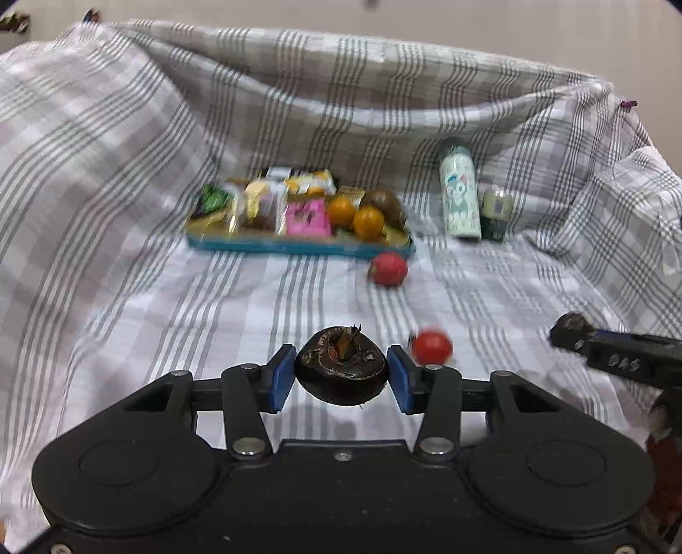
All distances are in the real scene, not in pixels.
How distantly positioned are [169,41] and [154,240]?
1.176ft

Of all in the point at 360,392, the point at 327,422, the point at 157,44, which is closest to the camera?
the point at 360,392

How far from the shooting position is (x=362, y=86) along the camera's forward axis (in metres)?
0.473

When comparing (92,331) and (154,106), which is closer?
(92,331)

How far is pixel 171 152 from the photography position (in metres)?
0.394

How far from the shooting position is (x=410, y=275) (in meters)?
0.381

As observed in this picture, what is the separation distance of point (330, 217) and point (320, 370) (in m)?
0.285

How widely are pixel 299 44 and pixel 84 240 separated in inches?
15.91

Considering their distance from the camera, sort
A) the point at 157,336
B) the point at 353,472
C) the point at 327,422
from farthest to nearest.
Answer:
the point at 157,336 → the point at 327,422 → the point at 353,472

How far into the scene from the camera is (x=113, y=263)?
28.6 cm

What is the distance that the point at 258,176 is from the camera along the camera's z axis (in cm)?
51.7

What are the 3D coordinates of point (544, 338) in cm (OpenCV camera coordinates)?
(23.3, 7.1, 31.2)

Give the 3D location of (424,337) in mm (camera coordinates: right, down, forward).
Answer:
(68, 50, 261)

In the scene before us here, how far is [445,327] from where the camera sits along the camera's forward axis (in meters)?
0.313

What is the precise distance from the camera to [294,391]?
0.224 m

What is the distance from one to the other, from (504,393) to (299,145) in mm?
530

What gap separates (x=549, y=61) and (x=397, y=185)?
439 millimetres

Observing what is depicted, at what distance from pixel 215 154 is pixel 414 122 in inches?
13.40

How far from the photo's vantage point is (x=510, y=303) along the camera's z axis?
1.196ft

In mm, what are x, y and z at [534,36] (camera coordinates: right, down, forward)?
(382, -487, 410)

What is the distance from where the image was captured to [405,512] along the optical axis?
43mm

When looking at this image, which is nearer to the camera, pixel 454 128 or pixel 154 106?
pixel 154 106

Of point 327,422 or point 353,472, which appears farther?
point 327,422
